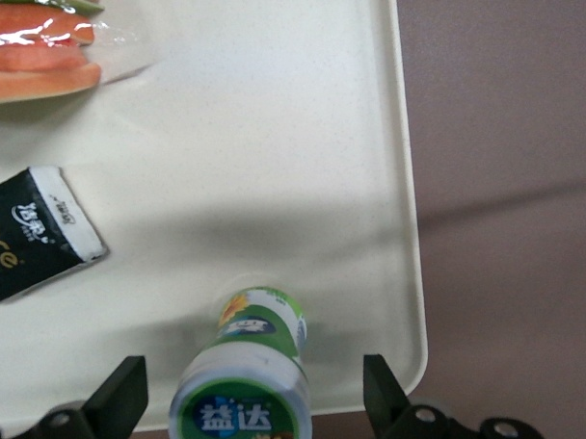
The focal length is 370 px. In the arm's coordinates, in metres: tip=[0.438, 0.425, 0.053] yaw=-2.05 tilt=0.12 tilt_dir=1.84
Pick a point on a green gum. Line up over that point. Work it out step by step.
Green gum: pixel (249, 385)
Going straight down, the gripper lands at: (258, 359)
Offset right in the picture ≈ 0.002 m
Offset up in the picture ≈ 0.009 m (as if seen from straight overhead; perspective puts the point's pixel below the landing spot)
Picture right, in the arm's axes = (cos(yaw), sin(yaw)) = (cos(-2.05), sin(-2.05)) = (-0.461, -0.887)
Picture up, in the arm's axes = (-sin(yaw), cos(yaw)) = (0.887, -0.461)
Move = offset right · picture right + offset up · picture up = 0.002 · (-0.461, -0.887) + 0.009 · (0.887, -0.461) = (0.007, -0.006) m
Goal = tip + move = (0.438, 0.425) + (0.007, -0.006) = (0.445, 0.419) m
Length of the move = √(0.007² + (-0.006)²) = 0.009 m
Lined up before moving (within 0.02 m)? 0.009 < 0.02, so yes
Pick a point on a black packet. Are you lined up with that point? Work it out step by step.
Black packet: pixel (27, 236)
Going straight down, the gripper lands at: (258, 359)
Offset right in the picture ≈ -0.121 m
Offset up in the picture ≈ 0.046 m
Picture right, in the arm's axes = (cos(yaw), sin(yaw)) = (cos(-2.05), sin(-2.05)) = (-0.461, -0.887)
Picture up, in the arm's axes = (-sin(yaw), cos(yaw)) = (0.887, -0.461)
Move = offset right · picture right + offset up · picture up = -0.121 · (-0.461, -0.887) + 0.046 · (0.887, -0.461) = (0.097, 0.086) m
Goal = tip + move = (0.438, 0.425) + (0.097, 0.086) = (0.535, 0.511) m
Length of the move = √(0.097² + 0.086²) = 0.130 m
Lined up (within 0.02 m)? 0.130 ≥ 0.02, so no
